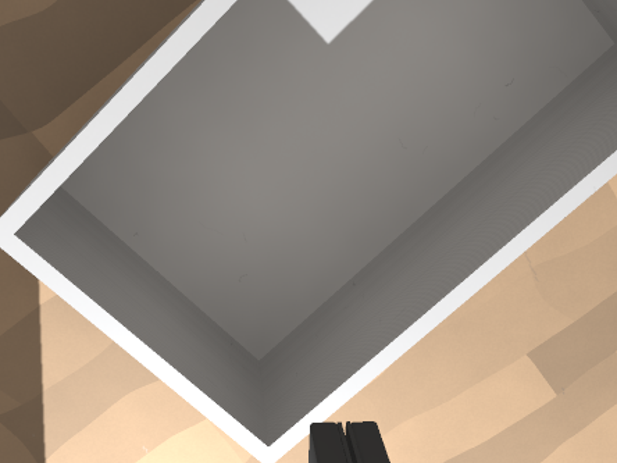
1. When you look at this photo, can you tell me which of the two, the tray at (x=366, y=135) or the point at (x=457, y=419), is positioned farther away from the camera that took it?
the point at (x=457, y=419)
2. The point at (x=221, y=135) and the point at (x=446, y=449): which is further from the camera?
the point at (x=446, y=449)
3. How far away does the point at (x=89, y=373) sit from the point where this was shot? Roughly is fine. Spell it out.
two hundred thirty-seven millimetres
